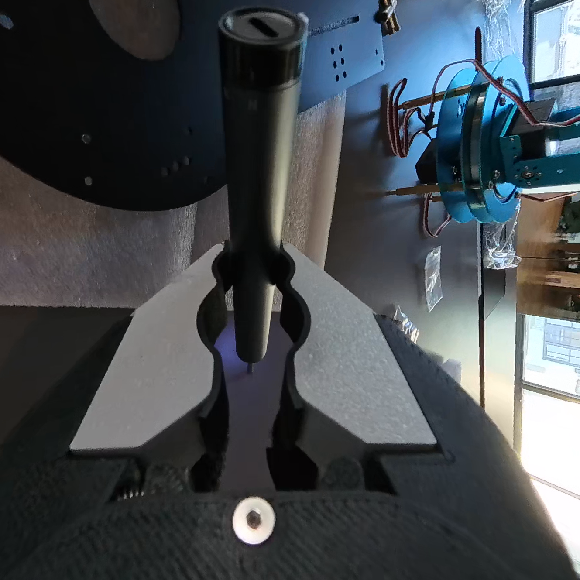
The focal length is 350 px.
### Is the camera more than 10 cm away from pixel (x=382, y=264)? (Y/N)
Y

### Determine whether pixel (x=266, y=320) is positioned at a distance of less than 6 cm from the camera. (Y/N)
N

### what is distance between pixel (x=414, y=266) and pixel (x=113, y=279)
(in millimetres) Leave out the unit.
297

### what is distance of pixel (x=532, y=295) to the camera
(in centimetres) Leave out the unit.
286.6

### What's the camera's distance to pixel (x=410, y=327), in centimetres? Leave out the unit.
36.9

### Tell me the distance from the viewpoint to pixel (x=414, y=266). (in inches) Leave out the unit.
14.4

